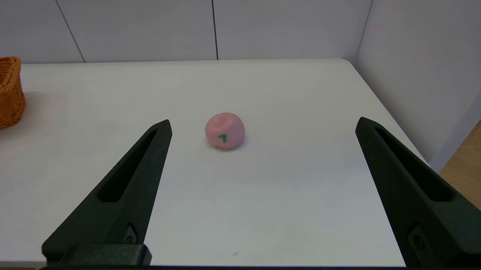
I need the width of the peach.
About 6.0cm
